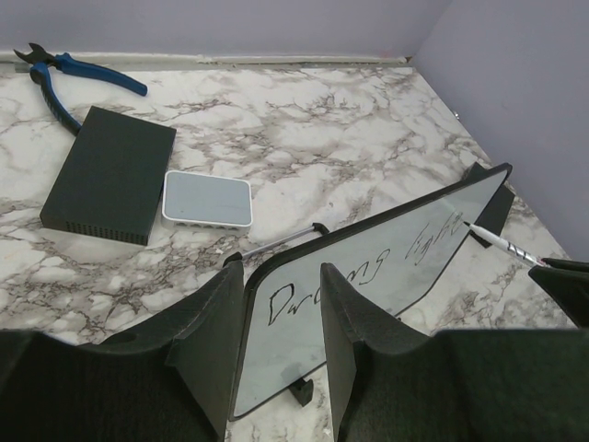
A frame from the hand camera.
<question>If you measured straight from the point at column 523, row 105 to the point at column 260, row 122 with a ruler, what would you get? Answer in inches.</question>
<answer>About 21.8in, straight-line.</answer>
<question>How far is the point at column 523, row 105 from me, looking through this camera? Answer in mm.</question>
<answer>Around 731mm.</answer>
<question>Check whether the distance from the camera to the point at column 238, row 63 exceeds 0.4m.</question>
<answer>yep</answer>
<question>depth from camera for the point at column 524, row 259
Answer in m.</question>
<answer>Roughly 0.329m.</answer>
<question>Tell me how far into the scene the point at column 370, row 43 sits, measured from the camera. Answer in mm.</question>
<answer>Somewhere near 791mm.</answer>
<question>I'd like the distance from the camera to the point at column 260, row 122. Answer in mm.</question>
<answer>The point at column 260, row 122 sits about 558mm away.</answer>
